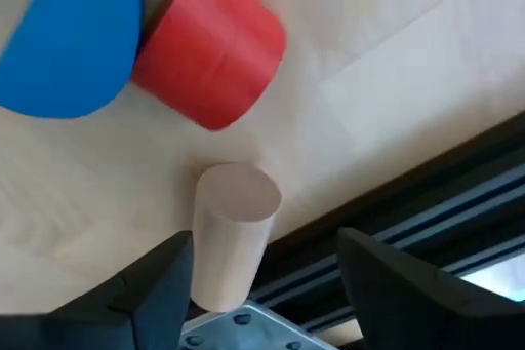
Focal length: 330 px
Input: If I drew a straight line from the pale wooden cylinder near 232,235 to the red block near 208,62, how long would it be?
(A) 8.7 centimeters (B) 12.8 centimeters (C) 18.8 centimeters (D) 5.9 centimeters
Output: (D)
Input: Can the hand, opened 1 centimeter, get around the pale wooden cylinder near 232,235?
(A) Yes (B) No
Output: (B)
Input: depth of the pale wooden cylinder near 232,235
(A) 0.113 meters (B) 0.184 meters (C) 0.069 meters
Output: (A)
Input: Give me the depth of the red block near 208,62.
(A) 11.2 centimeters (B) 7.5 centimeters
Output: (B)
